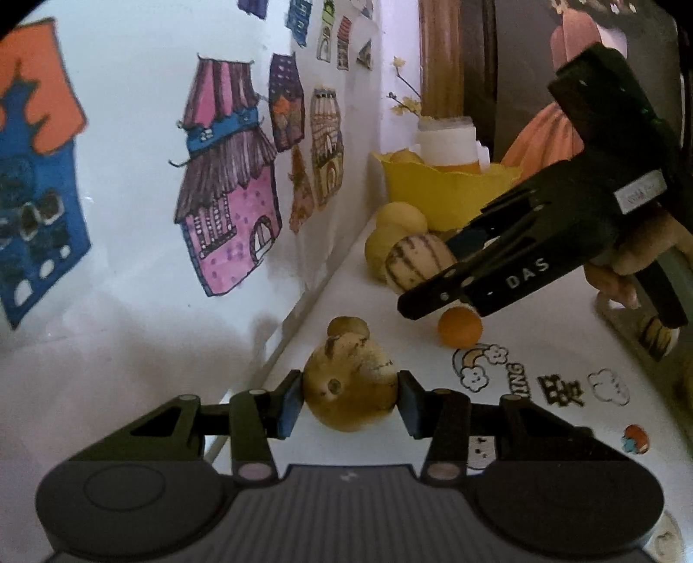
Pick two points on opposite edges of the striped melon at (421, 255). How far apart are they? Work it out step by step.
True size: about 4.5 cm
Edges: (385, 275), (444, 243)
Size in the image = sqrt((444 - 385)^2 + (275 - 243)^2) = 67 px
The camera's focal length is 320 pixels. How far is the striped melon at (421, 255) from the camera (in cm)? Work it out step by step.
Distance = focal length * true size / size in the image = 320 * 4.5 / 67 = 21.5 cm
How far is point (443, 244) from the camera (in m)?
0.21
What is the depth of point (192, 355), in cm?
12.2
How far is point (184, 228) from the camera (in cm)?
11.3
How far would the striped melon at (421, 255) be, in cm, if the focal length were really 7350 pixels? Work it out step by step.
Distance = focal length * true size / size in the image = 7350 * 4.5 / 67 = 493.7 cm
